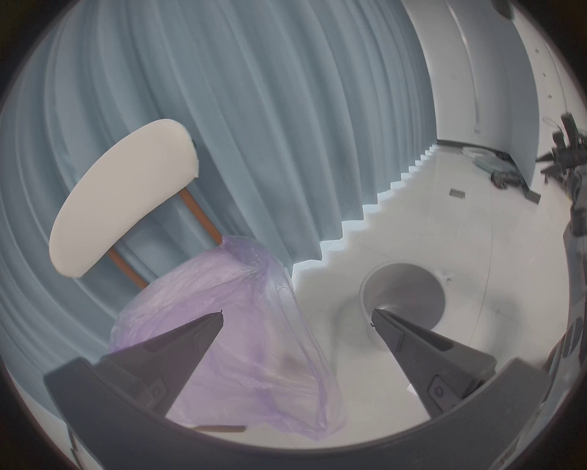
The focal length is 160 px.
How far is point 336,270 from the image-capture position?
2.455ft

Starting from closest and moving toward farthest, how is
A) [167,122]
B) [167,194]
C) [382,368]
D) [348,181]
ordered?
[167,122] → [167,194] → [382,368] → [348,181]

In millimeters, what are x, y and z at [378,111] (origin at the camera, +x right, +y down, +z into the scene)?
(492, -717, 701)

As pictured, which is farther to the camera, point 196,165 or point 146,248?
point 146,248

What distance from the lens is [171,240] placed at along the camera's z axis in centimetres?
43.0

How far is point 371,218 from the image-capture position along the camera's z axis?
0.943m

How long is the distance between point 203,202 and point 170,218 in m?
0.109

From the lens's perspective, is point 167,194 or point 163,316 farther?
point 167,194

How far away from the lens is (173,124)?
8.48 inches

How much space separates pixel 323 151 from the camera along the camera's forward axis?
56.0 centimetres

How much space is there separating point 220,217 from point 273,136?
0.991 ft

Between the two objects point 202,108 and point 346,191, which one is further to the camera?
point 346,191

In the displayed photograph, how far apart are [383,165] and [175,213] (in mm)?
1127

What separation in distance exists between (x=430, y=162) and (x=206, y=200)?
1.996 meters

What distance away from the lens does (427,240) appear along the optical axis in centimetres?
67.5

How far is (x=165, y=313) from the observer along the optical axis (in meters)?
0.248

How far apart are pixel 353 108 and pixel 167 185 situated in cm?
83.6

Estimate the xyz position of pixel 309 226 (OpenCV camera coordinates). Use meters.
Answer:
(0.068, -0.038, 0.643)

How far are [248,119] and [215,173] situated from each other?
0.201 m

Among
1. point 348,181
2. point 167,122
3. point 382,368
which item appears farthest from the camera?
point 348,181

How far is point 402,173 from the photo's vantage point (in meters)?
1.108

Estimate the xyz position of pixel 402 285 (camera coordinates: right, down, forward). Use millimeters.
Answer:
(329, 150, 409)

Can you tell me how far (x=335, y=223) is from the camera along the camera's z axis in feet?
2.499
